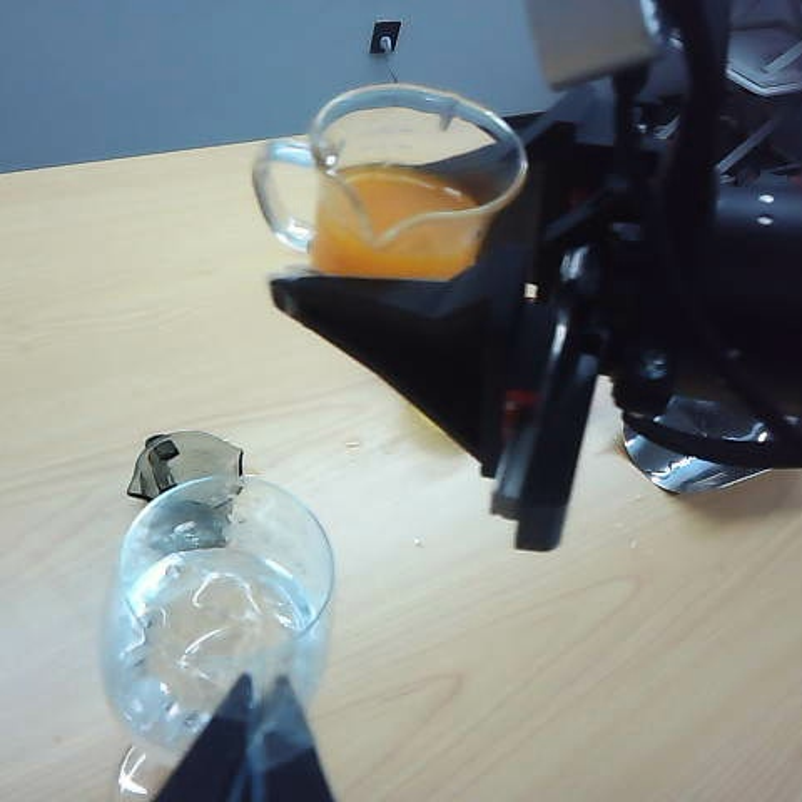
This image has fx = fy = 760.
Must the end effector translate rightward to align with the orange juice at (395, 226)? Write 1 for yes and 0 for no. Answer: 1
